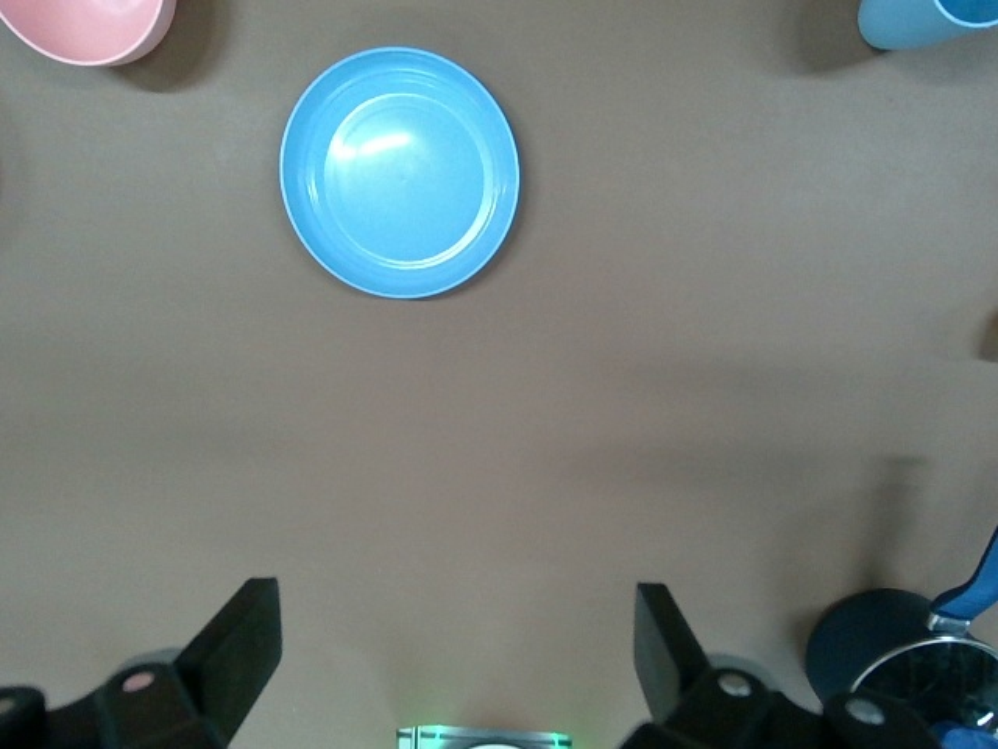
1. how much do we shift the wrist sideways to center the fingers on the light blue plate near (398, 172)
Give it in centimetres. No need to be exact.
left 7
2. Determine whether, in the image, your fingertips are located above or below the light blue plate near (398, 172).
below
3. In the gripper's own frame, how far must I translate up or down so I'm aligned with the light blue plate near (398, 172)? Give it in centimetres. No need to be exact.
up 19
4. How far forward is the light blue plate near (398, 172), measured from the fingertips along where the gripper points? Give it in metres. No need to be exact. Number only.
0.37
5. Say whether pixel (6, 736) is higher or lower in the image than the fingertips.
lower
